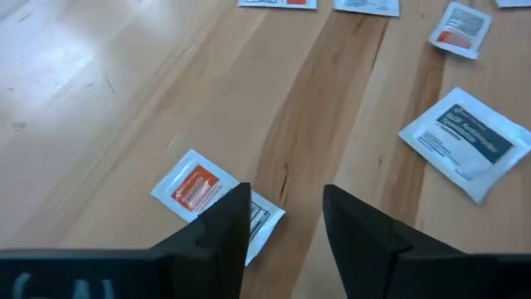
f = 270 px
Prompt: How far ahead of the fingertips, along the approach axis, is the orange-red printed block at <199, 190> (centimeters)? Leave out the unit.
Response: 3.0

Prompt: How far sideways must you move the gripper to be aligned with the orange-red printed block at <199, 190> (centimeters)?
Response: 4.6 to the left

